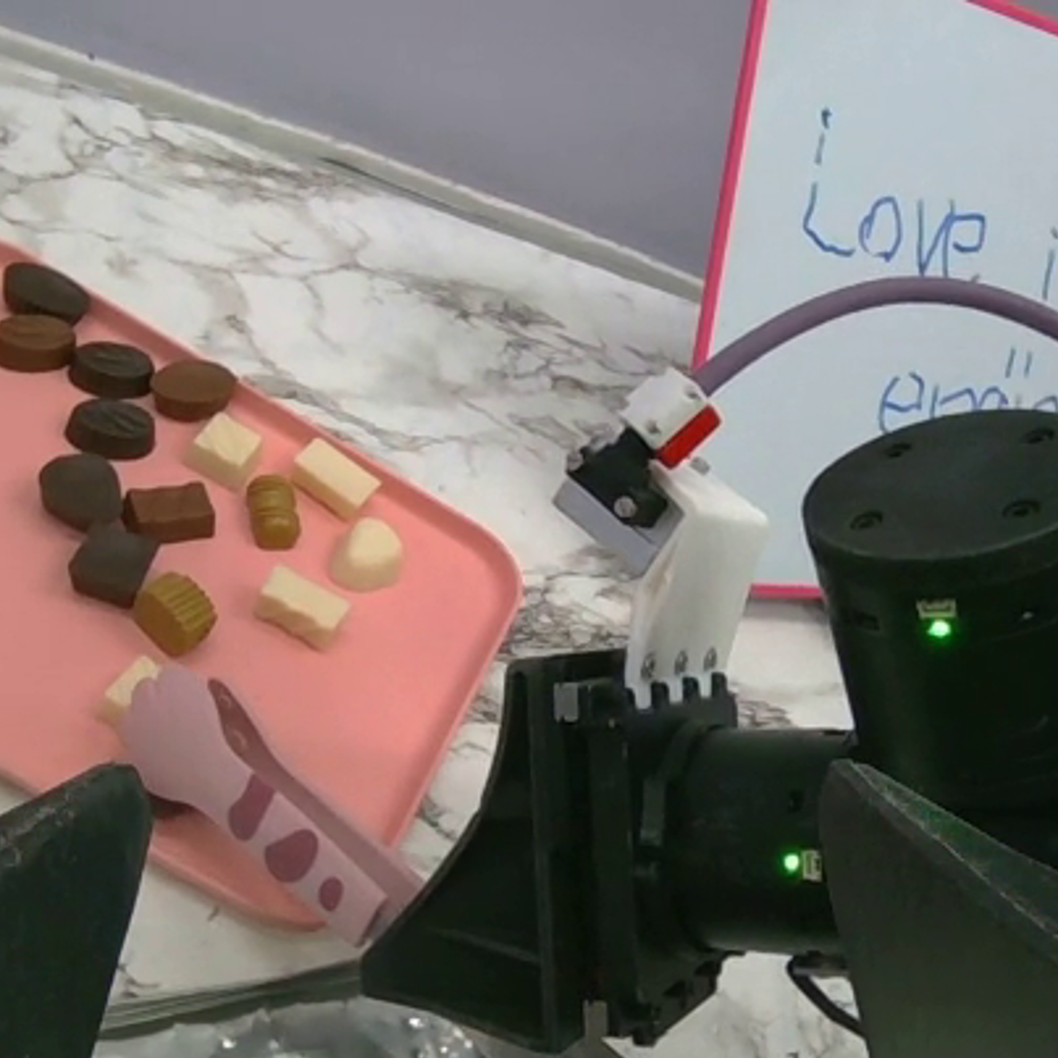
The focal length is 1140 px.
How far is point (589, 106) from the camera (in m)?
0.690
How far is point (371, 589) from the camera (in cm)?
49.9
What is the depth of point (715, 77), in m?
0.677
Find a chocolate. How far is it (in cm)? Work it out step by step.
Location: (111, 426)
Opposite edges: (66, 429), (153, 429)
Size in the image = 153 - 66 = 87 px
Actual size: about 3.5 cm
Distance = focal length * actual size / size in the image = 1140 * 3.5 / 87 = 45.9 cm
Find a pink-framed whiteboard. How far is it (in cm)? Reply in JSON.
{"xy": [954, 116], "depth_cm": 55.2}
